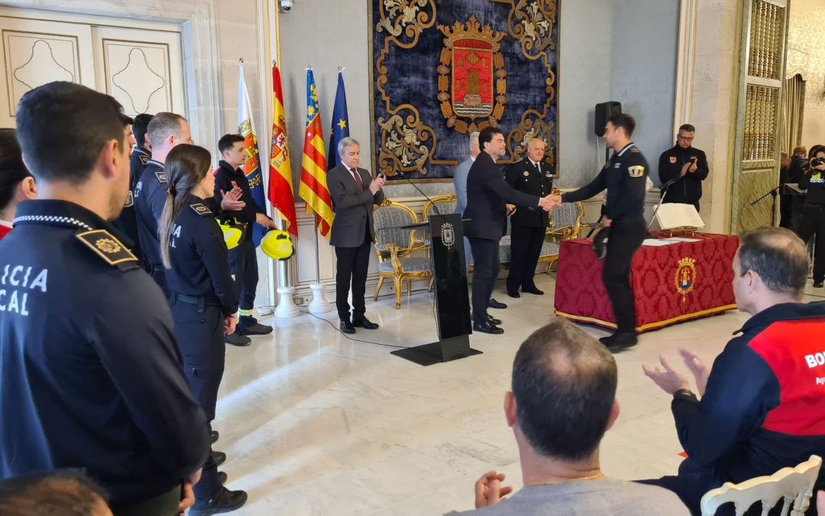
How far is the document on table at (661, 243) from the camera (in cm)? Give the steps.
Edge pixels: (642, 242), (677, 242)
Real size ≈ 28.8 cm
Size in pixels = 677 - 642 = 35 px
Focal length ≈ 650 px
Distance = focal length × real size / size in pixels = 650 × 28.8 / 35 = 534.9 cm
